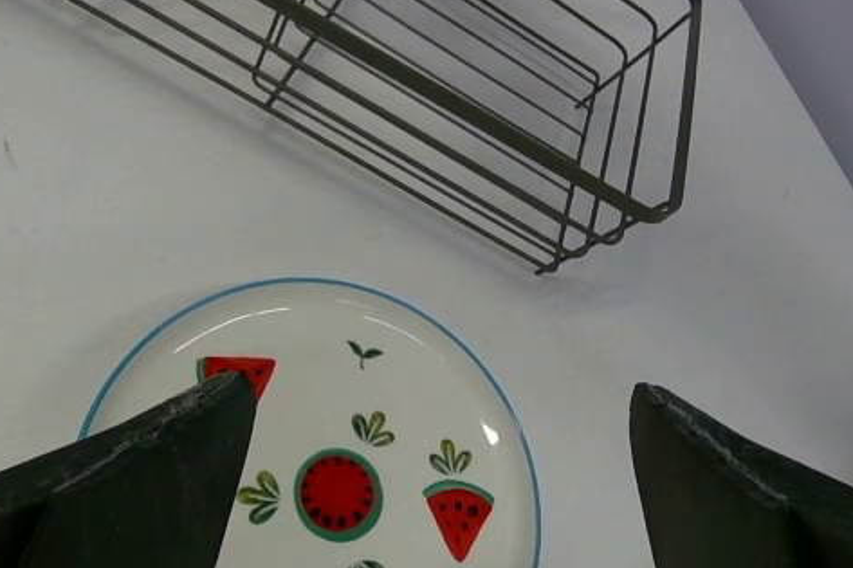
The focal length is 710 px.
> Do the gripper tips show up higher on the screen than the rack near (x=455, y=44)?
No.
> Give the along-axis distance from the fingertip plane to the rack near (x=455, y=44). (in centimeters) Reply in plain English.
Counting only the direction the gripper points, the rack is ahead of the jaw tips by 40.6 cm.
